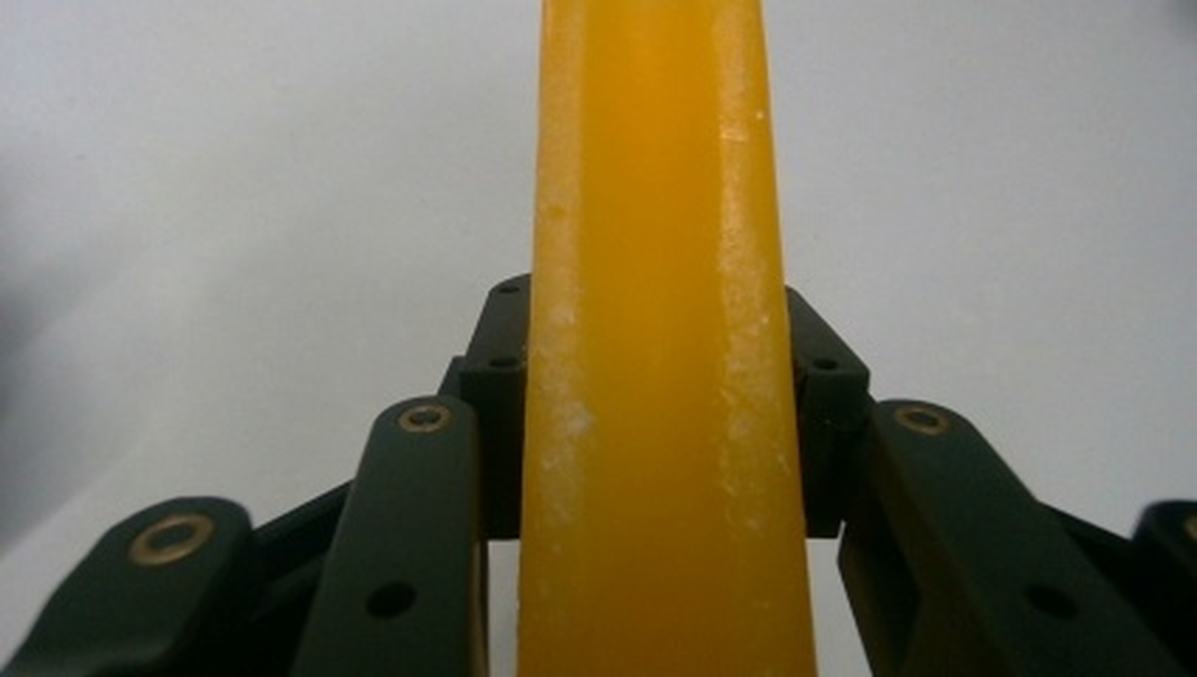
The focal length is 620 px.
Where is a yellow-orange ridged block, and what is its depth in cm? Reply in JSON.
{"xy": [662, 571], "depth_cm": 6.8}
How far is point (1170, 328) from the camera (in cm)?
21.5
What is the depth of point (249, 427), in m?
0.18
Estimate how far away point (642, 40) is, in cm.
8.6
